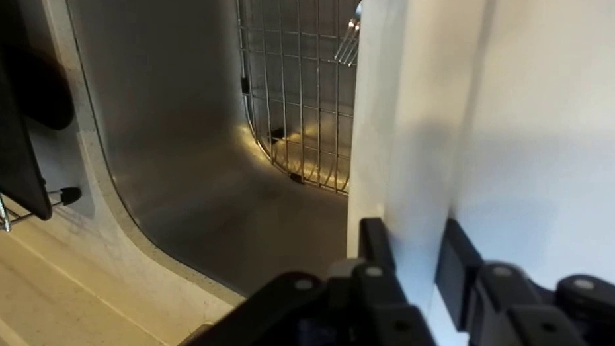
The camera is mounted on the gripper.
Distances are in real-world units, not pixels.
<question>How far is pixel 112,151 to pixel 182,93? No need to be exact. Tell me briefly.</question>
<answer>Roughly 116 mm.</answer>
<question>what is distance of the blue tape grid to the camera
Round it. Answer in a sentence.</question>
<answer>This photo doesn't show any blue tape grid.</answer>
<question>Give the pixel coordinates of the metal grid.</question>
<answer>303,78</answer>
